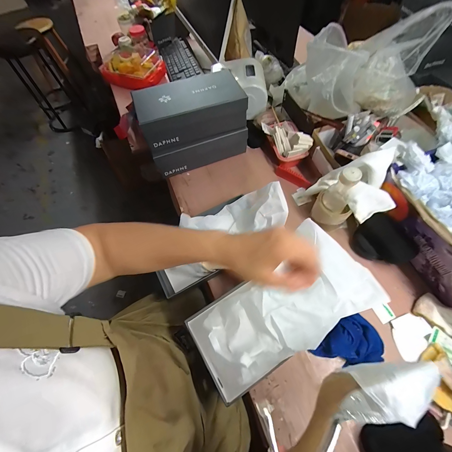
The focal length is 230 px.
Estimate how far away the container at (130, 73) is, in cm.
97.0
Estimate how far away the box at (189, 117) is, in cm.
66.4
